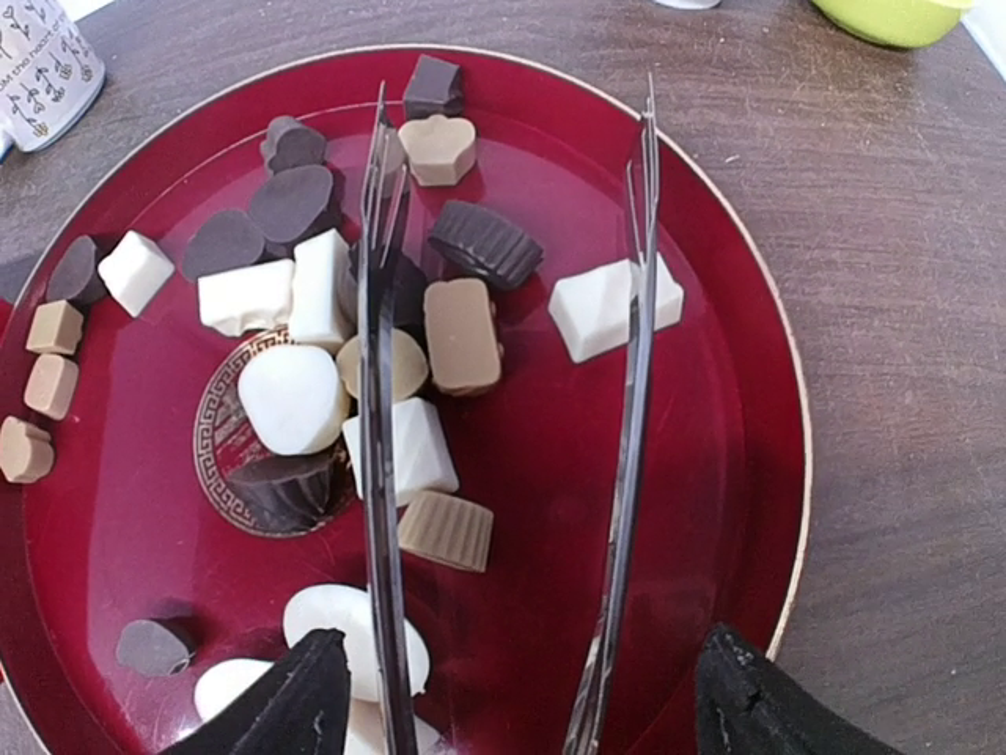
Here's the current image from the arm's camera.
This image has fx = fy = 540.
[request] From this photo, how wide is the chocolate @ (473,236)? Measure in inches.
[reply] 0.7
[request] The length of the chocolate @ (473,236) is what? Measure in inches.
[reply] 1.3
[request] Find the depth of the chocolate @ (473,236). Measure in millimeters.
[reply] 149
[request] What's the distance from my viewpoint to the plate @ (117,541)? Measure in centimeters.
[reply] 14.8
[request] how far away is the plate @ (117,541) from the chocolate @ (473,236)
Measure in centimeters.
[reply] 16.4
